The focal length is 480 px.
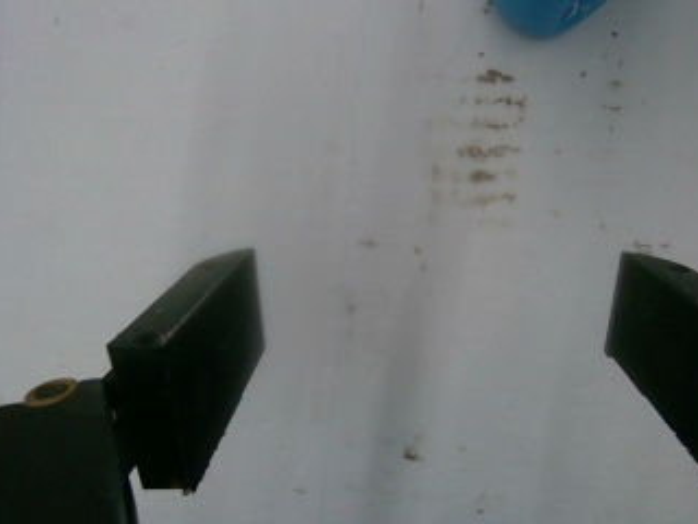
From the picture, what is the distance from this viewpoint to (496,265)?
21.4cm

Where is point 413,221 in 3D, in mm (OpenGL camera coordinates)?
(30, 19, -219)

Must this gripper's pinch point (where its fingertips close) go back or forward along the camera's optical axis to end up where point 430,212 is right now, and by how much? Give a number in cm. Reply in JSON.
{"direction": "forward", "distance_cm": 10.5}

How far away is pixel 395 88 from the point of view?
21.7 centimetres

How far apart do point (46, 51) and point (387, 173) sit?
17.6cm

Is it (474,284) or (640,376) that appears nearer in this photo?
(640,376)

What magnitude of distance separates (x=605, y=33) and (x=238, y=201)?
0.185 m

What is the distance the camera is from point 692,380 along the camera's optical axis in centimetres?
7.5

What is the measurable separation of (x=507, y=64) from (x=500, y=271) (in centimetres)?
9.4

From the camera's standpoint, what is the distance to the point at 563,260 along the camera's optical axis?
0.686 ft

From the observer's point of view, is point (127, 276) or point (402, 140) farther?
point (127, 276)

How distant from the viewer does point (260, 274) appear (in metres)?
0.231

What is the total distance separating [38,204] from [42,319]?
0.189ft

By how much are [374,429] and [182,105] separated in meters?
0.179

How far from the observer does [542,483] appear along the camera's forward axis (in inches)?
8.48

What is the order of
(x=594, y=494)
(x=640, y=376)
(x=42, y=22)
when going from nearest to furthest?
(x=640, y=376) → (x=594, y=494) → (x=42, y=22)

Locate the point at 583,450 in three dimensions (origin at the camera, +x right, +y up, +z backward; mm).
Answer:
(110, -88, -212)

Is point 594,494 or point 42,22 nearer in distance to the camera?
point 594,494

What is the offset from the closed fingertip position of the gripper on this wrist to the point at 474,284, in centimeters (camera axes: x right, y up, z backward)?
(3.9, -0.3, -10.4)

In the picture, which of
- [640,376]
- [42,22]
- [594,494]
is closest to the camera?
[640,376]

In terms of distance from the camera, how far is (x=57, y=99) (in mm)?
242

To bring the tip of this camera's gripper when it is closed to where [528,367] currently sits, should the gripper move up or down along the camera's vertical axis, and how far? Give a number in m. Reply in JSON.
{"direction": "down", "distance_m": 0.042}

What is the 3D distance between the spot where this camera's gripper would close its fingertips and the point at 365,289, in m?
0.112

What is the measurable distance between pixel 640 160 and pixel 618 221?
1.14 inches

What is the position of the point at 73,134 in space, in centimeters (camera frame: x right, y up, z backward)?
(-13.4, 6.2, -24.2)

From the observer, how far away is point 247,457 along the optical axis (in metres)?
0.236

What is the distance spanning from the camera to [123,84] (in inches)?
9.31
